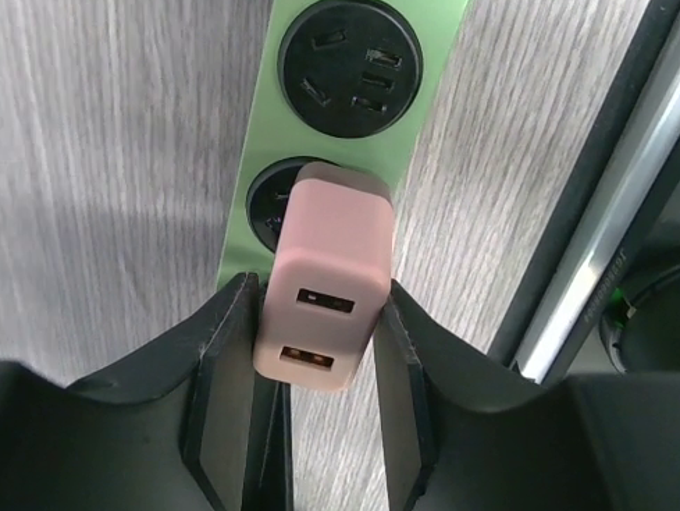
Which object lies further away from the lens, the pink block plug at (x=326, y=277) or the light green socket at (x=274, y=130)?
The light green socket.
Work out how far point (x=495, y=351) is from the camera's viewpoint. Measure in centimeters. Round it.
Approx. 24 cm.
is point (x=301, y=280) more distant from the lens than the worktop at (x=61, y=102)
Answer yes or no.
No.
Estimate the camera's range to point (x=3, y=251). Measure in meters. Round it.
Approx. 0.21 m.
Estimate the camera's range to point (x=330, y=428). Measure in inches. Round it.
Approx. 11 in.
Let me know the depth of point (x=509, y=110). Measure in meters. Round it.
Approx. 0.17 m.
